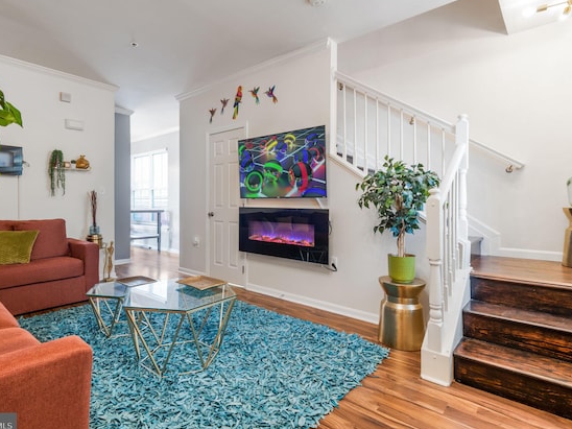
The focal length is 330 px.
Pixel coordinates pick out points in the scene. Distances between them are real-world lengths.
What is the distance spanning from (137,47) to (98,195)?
2.16 m

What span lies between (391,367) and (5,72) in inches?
198

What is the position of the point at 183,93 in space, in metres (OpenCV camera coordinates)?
(-1.55, -1.81, 4.84)

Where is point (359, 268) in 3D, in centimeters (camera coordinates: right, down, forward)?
(69, 51, 310)

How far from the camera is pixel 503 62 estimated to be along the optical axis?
321cm

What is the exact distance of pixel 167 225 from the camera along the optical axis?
7260mm

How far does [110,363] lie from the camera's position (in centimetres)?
209

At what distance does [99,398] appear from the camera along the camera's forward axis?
1.72 metres

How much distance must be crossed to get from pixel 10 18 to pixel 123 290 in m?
2.74

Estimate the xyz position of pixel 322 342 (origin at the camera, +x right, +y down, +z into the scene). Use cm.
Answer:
(27, 97, 246)

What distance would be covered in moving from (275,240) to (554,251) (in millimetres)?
2653

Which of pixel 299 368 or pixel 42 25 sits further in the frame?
pixel 42 25

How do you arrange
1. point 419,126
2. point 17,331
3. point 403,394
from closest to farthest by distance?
point 17,331 → point 403,394 → point 419,126

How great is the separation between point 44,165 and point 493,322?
196 inches

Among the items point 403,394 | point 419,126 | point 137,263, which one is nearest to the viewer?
point 403,394

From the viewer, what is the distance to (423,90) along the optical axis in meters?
3.71

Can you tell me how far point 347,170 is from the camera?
3.17 meters

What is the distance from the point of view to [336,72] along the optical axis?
10.8 feet

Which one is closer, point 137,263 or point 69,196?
point 69,196

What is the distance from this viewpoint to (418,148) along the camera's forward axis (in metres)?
3.72

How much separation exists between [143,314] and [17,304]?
5.17ft

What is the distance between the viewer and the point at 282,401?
68.9 inches

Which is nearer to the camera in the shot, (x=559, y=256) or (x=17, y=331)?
(x=17, y=331)
